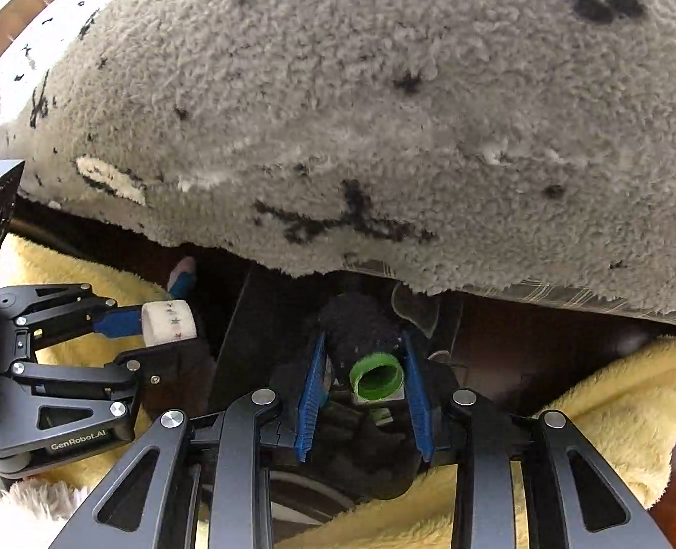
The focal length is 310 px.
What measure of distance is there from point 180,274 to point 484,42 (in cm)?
52.7

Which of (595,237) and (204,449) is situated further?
(595,237)

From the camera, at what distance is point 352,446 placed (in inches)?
13.87

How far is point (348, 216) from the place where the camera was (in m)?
0.15

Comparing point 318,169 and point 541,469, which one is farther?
point 318,169

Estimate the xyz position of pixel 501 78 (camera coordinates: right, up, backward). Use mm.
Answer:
(44, 54, -63)

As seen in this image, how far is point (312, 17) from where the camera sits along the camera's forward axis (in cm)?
6.6

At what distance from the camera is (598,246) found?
0.10 meters

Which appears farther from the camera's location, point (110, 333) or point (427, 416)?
point (110, 333)

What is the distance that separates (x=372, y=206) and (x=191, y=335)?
0.372 feet

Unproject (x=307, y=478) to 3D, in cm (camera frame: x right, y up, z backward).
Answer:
(-4.5, -26.9, -33.9)

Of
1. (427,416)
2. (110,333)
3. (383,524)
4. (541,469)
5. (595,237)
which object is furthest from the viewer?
(383,524)

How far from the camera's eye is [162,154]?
0.458 feet

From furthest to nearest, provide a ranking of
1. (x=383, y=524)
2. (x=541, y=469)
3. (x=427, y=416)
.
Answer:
(x=383, y=524) → (x=427, y=416) → (x=541, y=469)

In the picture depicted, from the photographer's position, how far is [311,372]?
0.09m

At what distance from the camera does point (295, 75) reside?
0.276 ft

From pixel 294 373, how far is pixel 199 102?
4.35 inches

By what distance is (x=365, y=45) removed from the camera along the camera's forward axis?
6.9cm

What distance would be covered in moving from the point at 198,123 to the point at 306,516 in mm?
337

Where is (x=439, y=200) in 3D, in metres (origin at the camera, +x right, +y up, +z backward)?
(0.041, 0.030, -0.116)

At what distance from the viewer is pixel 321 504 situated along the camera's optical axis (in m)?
0.27

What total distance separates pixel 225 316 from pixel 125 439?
0.38m

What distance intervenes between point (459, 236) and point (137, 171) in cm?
19.7
